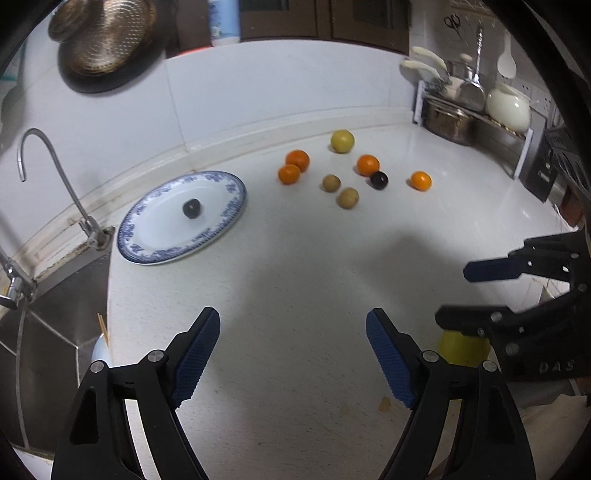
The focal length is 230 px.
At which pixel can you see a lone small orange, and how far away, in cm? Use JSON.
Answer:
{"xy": [421, 181], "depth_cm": 31.3}

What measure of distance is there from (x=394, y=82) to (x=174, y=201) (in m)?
0.679

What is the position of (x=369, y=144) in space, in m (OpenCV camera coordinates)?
(0.176, -0.242, 0.461)

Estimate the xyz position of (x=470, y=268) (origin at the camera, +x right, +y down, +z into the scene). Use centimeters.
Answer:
(14.3, 1.5, 14.1)

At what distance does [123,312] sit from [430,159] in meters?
0.623

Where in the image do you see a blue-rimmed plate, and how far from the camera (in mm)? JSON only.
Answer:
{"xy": [148, 240], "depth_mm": 278}

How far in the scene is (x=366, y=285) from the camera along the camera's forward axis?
21.7 centimetres

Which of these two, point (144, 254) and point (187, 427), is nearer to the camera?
point (187, 427)

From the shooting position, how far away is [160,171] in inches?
14.76

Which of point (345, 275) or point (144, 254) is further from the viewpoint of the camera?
point (144, 254)

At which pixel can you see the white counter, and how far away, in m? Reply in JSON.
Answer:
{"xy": [296, 281], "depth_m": 0.227}

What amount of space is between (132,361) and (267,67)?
1.729 feet

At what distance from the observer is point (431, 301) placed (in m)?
0.197

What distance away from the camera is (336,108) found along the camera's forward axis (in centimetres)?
48.7

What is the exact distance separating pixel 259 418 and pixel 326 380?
62 mm

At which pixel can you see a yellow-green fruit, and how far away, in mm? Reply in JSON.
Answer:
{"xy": [342, 140], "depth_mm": 398}

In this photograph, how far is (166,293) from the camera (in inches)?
8.76

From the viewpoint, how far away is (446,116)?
0.479 metres

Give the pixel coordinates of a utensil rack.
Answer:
(477, 111)

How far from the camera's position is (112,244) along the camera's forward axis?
28.8 cm

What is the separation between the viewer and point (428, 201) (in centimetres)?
31.0

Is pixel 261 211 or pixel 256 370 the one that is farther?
pixel 261 211
